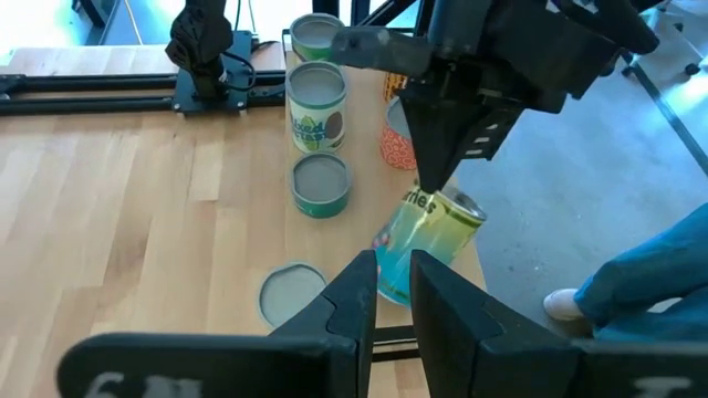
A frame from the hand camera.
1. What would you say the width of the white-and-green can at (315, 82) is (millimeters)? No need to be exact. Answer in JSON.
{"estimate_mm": 58}
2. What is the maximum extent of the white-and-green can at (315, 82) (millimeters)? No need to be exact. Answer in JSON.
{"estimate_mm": 95}
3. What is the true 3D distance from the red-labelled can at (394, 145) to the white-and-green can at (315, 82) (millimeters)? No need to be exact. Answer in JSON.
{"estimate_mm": 108}
